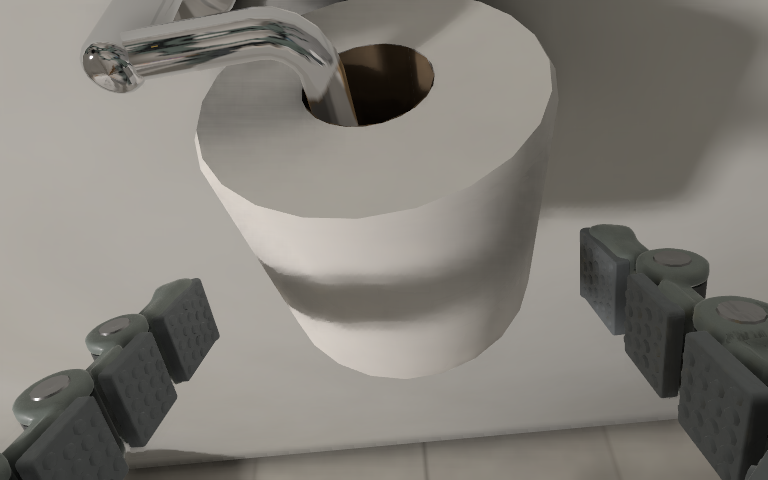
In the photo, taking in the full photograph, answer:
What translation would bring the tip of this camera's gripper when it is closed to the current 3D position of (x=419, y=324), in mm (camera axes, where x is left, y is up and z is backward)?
(-10, -12, 1)

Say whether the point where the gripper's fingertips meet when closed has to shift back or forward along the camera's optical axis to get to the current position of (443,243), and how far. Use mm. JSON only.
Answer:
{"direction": "back", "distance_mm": 31}

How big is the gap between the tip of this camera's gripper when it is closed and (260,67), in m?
0.081

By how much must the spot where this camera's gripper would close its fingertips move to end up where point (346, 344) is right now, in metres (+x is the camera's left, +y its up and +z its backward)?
(0.014, -0.023, -0.018)

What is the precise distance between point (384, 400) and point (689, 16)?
0.459 m

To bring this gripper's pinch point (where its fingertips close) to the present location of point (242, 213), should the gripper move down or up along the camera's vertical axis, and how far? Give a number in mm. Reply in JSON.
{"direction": "up", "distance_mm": 21}

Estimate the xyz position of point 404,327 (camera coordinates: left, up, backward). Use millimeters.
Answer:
(-6, -27, -149)

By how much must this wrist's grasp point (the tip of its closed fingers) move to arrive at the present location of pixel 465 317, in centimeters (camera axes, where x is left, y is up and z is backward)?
(-2.5, -1.1, -0.5)

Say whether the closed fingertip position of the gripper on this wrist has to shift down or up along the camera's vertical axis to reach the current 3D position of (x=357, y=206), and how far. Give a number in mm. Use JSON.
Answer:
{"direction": "up", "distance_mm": 22}

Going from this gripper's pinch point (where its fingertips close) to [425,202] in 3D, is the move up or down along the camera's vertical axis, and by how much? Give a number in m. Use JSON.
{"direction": "up", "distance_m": 0.023}

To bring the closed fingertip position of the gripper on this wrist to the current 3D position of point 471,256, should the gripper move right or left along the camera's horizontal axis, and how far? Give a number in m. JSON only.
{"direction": "right", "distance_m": 0.022}

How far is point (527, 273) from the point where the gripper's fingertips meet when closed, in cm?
6.2

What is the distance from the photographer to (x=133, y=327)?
0.124m

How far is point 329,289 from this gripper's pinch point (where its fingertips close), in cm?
2.3

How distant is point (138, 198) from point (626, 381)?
51.8 cm

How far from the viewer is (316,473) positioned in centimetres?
67.9

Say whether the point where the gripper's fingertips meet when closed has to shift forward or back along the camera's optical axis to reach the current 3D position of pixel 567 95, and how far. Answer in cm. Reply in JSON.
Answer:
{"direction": "forward", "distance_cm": 8.0}

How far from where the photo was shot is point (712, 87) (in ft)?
0.752

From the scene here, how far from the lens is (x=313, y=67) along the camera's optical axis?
127 millimetres

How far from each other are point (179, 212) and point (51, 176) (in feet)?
0.215
